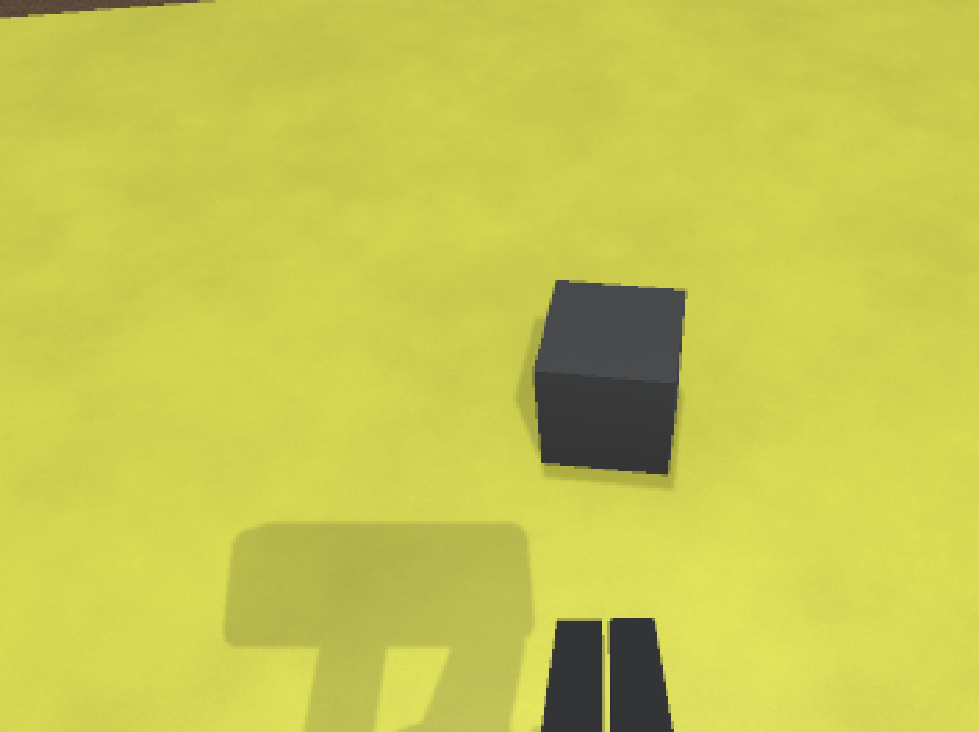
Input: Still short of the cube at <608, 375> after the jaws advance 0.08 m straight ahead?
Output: Yes
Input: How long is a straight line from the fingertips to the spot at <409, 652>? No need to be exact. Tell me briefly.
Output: Around 0.14 m to the spot at <409, 652>.
